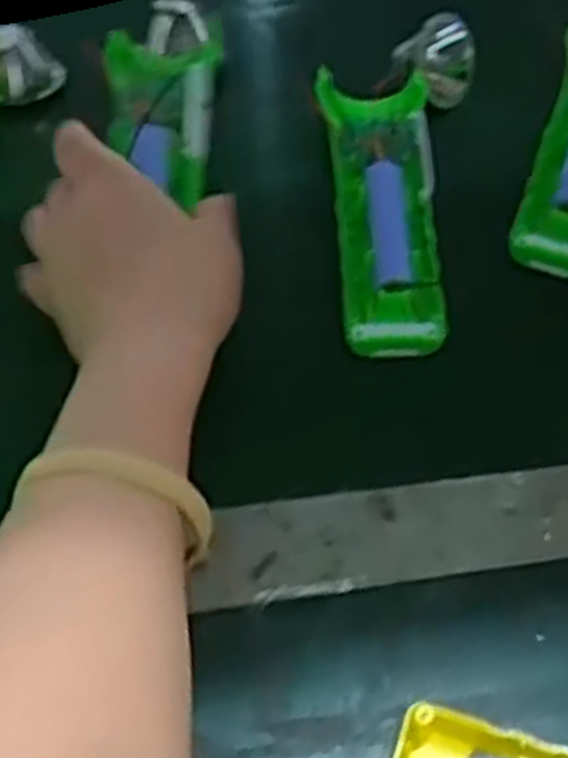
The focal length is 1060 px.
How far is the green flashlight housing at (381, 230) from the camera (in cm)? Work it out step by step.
Edge pixels: (371, 98), (393, 357)
Actual size ≈ 11.9 cm
Apparent size = √((393 - 371)² + (357 - 98)²) = 260 px
Distance = focal length · actual size / apparent size = 1060 · 11.9 / 260 = 48.5 cm
